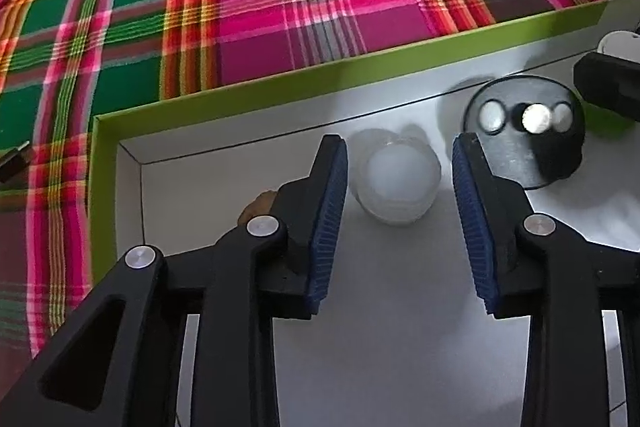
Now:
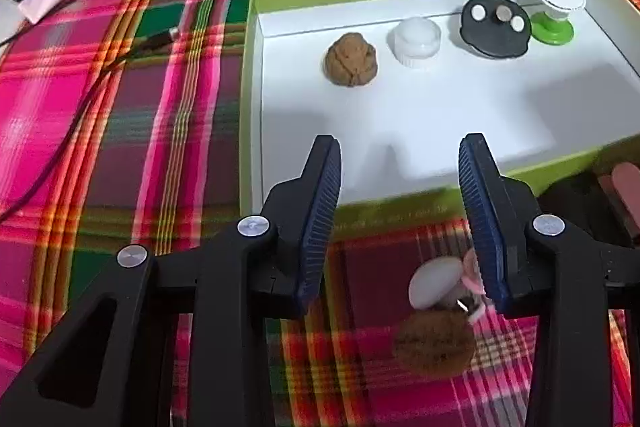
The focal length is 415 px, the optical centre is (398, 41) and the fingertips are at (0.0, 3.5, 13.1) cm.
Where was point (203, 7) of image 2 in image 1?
[63, 92]
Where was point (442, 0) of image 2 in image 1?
[428, 80]
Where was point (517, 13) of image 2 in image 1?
[559, 101]
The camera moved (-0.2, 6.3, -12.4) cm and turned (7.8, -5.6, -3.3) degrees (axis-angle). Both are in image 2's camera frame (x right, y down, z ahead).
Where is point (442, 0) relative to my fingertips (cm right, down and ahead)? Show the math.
In image 1: (428, 80)
Lens distortion: small
Without the rotation = (428, 80) rotated by (-7.8, 5.6, 3.3) degrees = (466, 142)
Parallax in y = 142 - 0 = 142 px
Pixels from centre = 142 - 41 = 101 px
Depth = (focal length * move down - pixels from centre * move ahead) / parallax = (415 * 6.3 - 101 * (-12.4)) / 142 = (2614.5 - (-1252.4)) / 142 = 3866.9 / 142 = 27.2 cm
Right of the camera = (x - centre x) * depth / focal length = (442 - 398) * 27.2 / 415 = 2.9 cm
Down from the camera = (y - centre y) * depth / focal length = (0 - 41) * 27.2 / 415 = -2.7 cm
Offset = (right, down, depth) - fingertips = (2.9, -2.7, 27.2) - (0.0, 3.5, 13.1) = (2.9, -6.2, 14.1) cm
Would the fingertips close on that exact spot? no
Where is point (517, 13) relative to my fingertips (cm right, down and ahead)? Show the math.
In image 1: (559, 101)
Lens distortion: small
Without the rotation = (559, 101) rotated by (-7.8, 5.6, 3.3) degrees = (608, 176)
Parallax in y = 176 - 13 = 163 px
Pixels from centre = 176 - 41 = 135 px
Depth = (focal length * move down - pixels from centre * move ahead) / parallax = (415 * 6.3 - 135 * (-12.4)) / 163 = (2614.5 - (-1674)) / 163 = 4288.5 / 163 = 26.3 cm
Right of the camera ~ 7.7 cm
Down from the camera ~ -1.8 cm
Offset = (right, down, depth) - fingertips = (7.7, -1.8, 26.3) - (0.0, 3.5, 13.1) = (7.7, -5.3, 13.2) cm
Would the fingertips close on that exact spot? no
